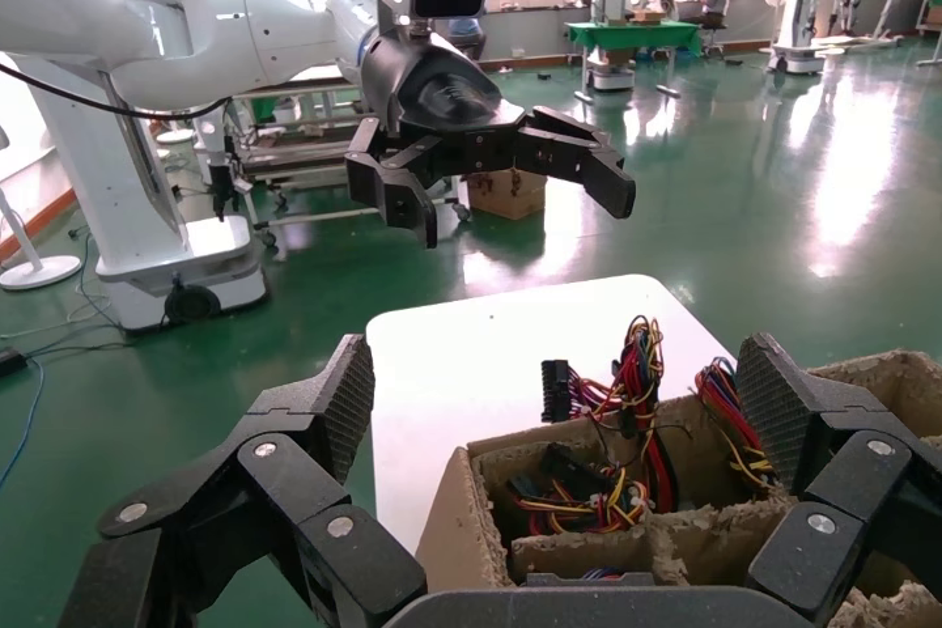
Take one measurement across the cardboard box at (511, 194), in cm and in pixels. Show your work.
Physical span: about 44.8 cm
Opposite edges: (469, 194), (544, 194)
Apparent span = 544 - 469 = 75 px
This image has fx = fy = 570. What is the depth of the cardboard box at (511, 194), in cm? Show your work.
Depth = focal length * physical span / apparent span = 570 * 44.8 / 75 = 340.5 cm
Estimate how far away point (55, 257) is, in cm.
299.7
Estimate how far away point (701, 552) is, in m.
0.381
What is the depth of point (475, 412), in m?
0.847
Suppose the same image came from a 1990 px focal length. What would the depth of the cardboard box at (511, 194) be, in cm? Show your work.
Depth = focal length * physical span / apparent span = 1990 * 44.8 / 75 = 1188.7 cm
